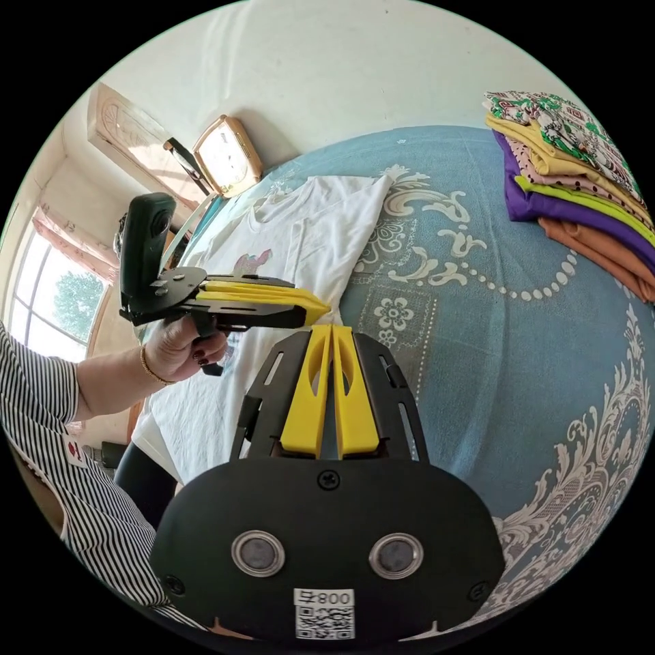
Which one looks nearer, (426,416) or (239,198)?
(426,416)

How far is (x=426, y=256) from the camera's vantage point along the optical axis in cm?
19.0

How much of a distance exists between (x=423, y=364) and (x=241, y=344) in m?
0.25

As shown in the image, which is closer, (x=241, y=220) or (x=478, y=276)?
(x=478, y=276)

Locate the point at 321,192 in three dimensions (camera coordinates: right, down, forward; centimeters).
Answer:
(-1.5, -28.6, 33.2)

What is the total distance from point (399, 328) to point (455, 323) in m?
0.05

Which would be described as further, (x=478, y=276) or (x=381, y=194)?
(x=381, y=194)

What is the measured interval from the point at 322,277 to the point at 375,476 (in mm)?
232

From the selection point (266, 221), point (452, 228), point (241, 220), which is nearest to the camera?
point (452, 228)

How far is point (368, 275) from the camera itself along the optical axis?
0.22 metres

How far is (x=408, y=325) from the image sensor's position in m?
0.17

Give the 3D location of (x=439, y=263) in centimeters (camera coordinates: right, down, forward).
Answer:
(12.0, -7.4, 18.0)

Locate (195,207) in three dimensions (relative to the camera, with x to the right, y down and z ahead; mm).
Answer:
(-1284, -1186, 1325)

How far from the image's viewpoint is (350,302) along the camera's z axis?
0.709ft

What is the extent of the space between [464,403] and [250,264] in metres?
0.41

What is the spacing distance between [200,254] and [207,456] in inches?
26.68

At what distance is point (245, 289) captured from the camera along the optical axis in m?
0.15

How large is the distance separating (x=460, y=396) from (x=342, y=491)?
0.14m

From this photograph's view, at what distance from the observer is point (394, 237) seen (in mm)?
221

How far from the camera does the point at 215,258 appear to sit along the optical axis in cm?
48.4

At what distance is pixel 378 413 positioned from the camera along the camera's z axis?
68 mm

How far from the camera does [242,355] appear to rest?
0.27 meters

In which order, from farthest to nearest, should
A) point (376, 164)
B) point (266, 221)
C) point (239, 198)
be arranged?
1. point (239, 198)
2. point (266, 221)
3. point (376, 164)
